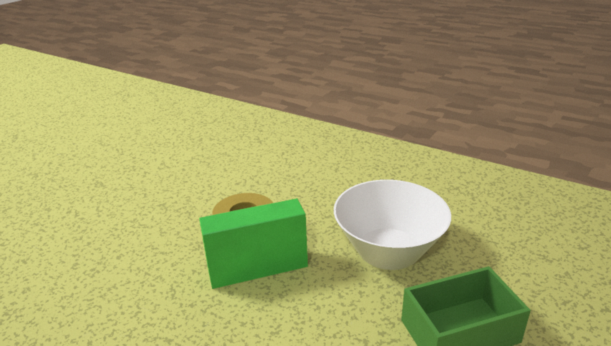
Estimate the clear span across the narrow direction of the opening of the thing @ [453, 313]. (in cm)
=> 4.8
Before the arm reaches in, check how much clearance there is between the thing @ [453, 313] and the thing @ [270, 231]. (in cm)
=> 10.9
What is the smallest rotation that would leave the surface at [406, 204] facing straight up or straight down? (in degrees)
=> 63
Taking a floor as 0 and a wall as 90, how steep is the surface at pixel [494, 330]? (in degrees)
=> 90
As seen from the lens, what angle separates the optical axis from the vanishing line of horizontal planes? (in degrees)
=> 31
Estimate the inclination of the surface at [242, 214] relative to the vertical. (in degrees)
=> 90
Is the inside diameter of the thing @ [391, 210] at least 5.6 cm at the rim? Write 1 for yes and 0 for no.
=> 1
